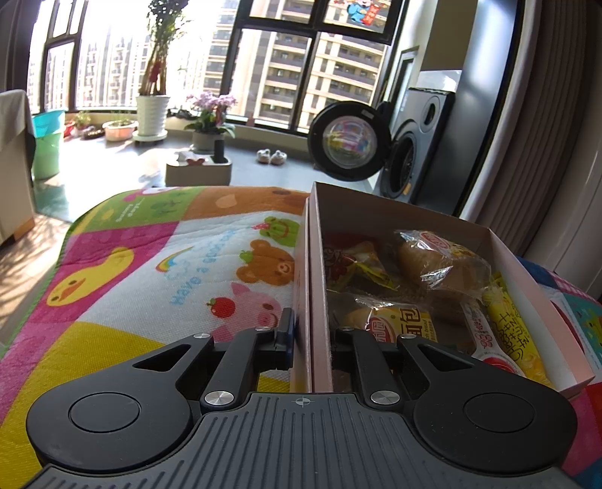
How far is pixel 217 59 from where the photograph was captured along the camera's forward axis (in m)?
2.00

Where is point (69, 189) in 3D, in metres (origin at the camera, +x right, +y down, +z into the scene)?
(-1.385, -0.347, 1.220)

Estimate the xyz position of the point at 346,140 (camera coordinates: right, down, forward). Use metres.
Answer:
(0.266, -0.654, 1.620)

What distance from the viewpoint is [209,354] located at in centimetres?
8.1

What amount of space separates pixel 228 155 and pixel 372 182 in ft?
3.71

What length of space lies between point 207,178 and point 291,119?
1697mm

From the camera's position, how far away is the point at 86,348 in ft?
0.43

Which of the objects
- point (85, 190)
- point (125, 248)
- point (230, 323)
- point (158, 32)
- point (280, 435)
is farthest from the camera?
point (158, 32)

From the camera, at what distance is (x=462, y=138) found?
0.83 meters

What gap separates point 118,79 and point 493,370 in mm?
3354

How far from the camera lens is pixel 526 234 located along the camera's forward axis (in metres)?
0.72

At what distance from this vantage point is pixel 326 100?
2227 millimetres

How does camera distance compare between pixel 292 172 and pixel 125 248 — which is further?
pixel 292 172

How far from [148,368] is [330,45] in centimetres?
256.4

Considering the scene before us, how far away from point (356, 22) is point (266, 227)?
7.974 ft

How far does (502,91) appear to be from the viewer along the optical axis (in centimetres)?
59.5

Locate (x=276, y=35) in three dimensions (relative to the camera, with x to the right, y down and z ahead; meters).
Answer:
(-0.226, -1.818, 1.907)

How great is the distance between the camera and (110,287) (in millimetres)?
208

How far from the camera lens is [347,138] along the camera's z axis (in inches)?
63.30

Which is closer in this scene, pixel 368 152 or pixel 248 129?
pixel 368 152

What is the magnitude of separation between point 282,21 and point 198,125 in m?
1.16

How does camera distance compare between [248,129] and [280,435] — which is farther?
[248,129]

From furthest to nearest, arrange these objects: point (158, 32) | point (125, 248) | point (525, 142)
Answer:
1. point (158, 32)
2. point (525, 142)
3. point (125, 248)
